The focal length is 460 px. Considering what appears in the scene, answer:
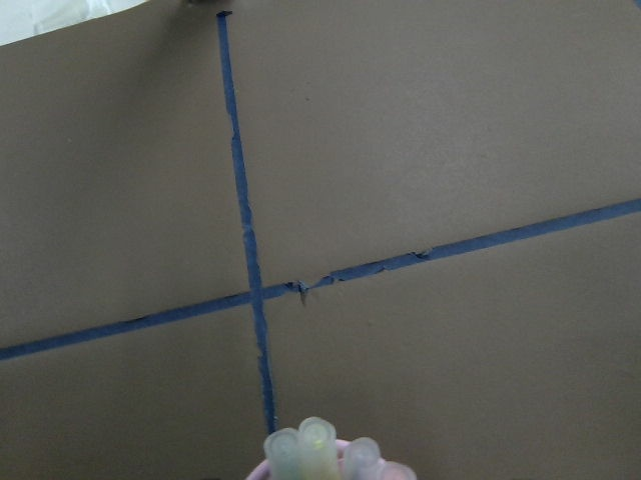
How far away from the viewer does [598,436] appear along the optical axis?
0.282 meters

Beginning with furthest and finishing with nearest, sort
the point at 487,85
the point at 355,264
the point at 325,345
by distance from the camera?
the point at 487,85, the point at 355,264, the point at 325,345

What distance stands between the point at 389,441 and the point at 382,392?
0.031 meters

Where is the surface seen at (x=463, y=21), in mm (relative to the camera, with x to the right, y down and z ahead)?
(140, -216, 459)

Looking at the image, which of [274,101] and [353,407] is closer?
[353,407]

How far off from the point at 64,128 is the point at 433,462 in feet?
1.506

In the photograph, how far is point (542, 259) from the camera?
0.337 metres

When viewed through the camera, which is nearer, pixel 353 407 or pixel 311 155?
pixel 353 407

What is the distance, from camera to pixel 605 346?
0.304 metres

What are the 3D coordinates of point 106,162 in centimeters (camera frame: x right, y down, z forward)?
(-20.7, -7.3, 44.6)

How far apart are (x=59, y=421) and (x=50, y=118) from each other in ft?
1.030

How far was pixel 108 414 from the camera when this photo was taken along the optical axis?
33.4 centimetres

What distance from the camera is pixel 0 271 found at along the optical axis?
1.335ft

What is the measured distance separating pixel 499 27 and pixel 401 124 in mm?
148

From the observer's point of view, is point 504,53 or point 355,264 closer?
point 355,264

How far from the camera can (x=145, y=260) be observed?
0.388 metres

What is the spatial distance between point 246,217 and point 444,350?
19.1 centimetres

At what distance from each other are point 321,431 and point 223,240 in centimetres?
19.1

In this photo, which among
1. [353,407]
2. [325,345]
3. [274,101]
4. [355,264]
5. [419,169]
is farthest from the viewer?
[274,101]

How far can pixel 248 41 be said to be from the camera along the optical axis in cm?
49.3

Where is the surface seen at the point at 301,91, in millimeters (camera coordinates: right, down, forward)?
(-19, -143, 448)

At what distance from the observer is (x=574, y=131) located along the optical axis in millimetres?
382

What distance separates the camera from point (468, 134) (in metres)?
0.397
